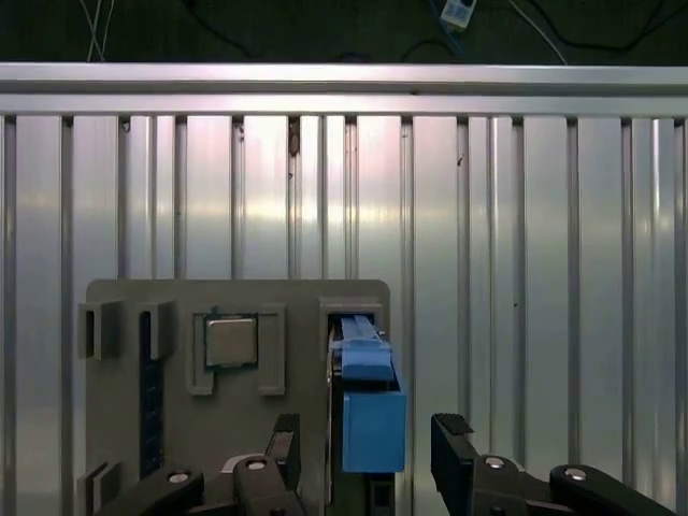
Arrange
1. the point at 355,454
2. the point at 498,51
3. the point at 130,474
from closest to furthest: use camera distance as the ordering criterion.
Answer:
1. the point at 355,454
2. the point at 130,474
3. the point at 498,51

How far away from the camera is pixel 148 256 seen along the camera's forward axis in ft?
0.982

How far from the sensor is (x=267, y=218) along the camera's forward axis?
0.301 metres

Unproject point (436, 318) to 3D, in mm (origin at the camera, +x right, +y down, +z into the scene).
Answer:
(67, 39, 302)

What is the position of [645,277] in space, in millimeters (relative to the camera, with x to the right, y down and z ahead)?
(220, 11, 305)

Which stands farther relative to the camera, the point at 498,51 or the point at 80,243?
the point at 498,51

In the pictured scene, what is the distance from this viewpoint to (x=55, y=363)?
0.296 metres

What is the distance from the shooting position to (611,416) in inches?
11.91

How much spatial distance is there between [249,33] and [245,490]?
125.3cm

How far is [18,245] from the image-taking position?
297 millimetres

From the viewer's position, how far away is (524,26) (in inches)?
45.34

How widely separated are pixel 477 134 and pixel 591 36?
116.5cm

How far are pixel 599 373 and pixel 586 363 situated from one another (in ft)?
0.039

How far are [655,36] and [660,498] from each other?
4.368 ft

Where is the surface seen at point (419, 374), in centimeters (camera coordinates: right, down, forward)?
(5.5, 7.9, 30.1)

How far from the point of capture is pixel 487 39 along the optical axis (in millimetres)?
1148

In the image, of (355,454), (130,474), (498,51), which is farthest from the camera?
(498,51)

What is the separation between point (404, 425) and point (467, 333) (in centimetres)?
17.7

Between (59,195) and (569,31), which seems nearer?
(59,195)

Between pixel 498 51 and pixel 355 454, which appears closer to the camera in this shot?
pixel 355 454

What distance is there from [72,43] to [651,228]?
1379mm

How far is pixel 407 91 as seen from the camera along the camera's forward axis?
0.307 metres

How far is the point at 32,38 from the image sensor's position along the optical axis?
3.721 feet
